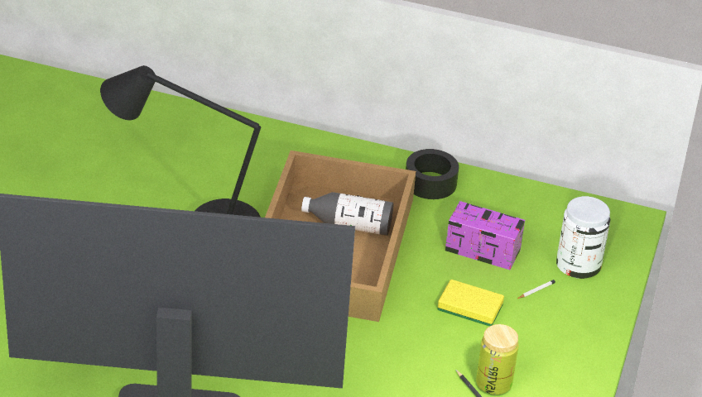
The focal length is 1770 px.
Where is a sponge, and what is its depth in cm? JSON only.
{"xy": [470, 303], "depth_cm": 335.9}
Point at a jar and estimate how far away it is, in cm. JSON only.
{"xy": [497, 359], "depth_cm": 314.4}
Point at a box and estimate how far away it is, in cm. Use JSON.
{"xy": [484, 235], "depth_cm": 345.1}
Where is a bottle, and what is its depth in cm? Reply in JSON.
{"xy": [352, 212], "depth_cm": 349.8}
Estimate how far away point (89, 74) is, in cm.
404.8
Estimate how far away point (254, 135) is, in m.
3.37
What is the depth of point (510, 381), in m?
3.19
